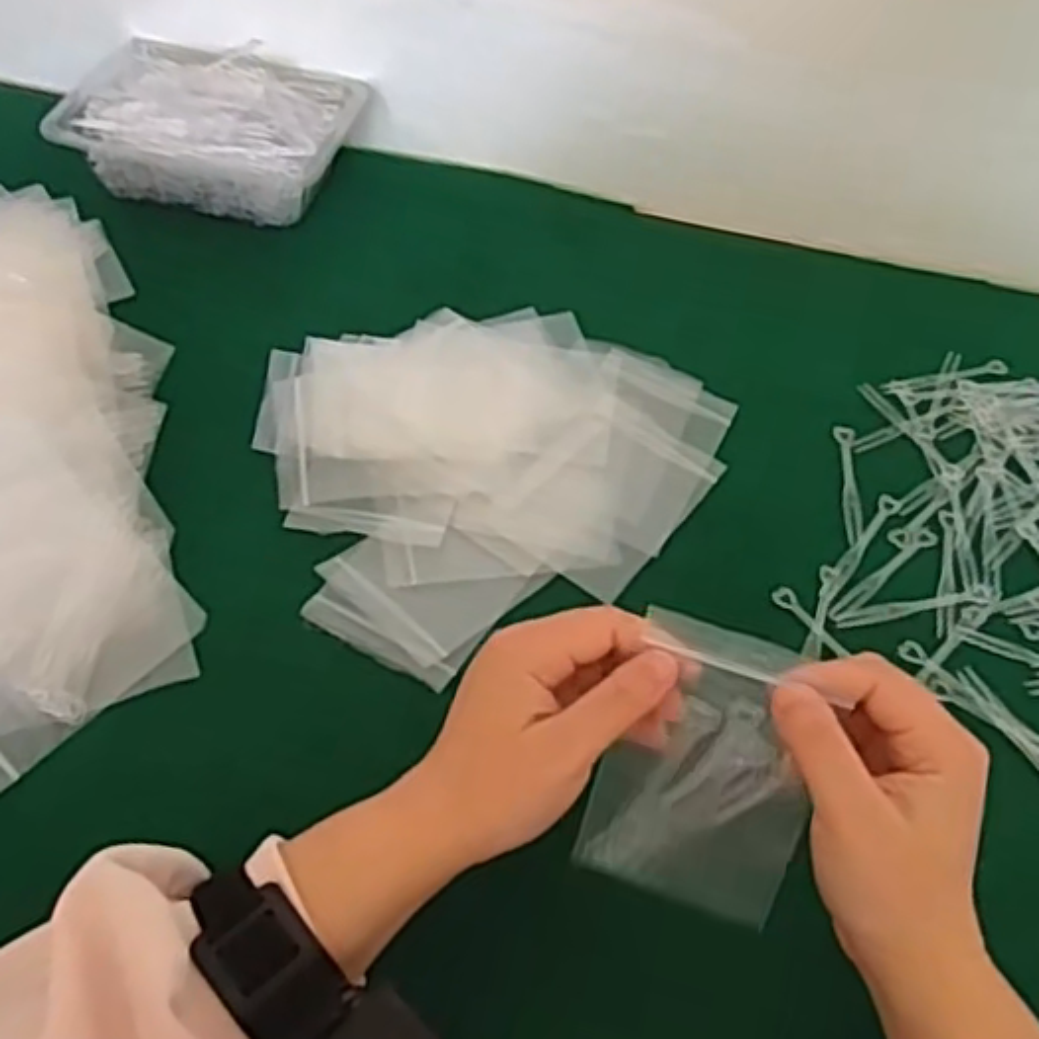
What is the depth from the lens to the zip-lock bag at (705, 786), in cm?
42.8
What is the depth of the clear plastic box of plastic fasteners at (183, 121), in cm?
73.3
